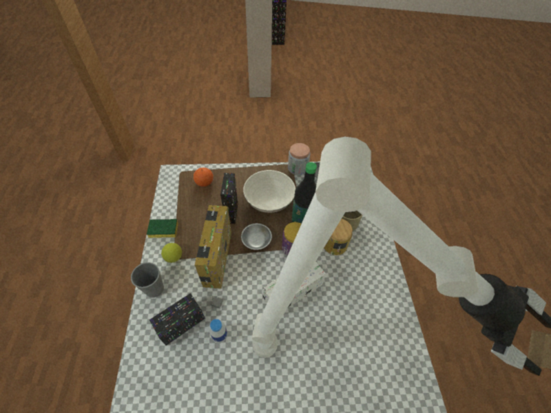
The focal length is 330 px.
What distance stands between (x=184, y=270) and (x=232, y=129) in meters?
1.591

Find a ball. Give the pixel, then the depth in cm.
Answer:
(171, 252), 103.2 cm

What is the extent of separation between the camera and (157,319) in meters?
0.897

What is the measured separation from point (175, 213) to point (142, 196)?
3.218 feet

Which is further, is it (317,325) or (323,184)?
(317,325)

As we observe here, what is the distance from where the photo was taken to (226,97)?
267.8 centimetres

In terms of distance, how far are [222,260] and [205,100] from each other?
6.443 ft

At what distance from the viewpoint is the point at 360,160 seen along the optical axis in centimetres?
32.4

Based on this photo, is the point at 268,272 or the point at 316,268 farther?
the point at 268,272

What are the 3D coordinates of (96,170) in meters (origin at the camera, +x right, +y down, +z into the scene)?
(-1.167, -0.236, 2.176)

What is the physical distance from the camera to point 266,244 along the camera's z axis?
3.636ft

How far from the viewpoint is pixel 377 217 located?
0.367 metres

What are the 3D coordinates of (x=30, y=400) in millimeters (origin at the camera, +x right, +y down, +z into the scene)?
(-1027, 813, 1398)

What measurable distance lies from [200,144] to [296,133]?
27.25 inches

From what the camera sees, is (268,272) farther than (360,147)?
Yes

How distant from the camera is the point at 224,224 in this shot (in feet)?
3.291

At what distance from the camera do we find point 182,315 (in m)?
0.904

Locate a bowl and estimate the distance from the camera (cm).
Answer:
[256,236], 113.8 cm

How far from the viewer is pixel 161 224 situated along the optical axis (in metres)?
1.132

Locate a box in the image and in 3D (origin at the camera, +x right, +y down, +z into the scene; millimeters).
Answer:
[213, 247], at (-174, 115, 939)
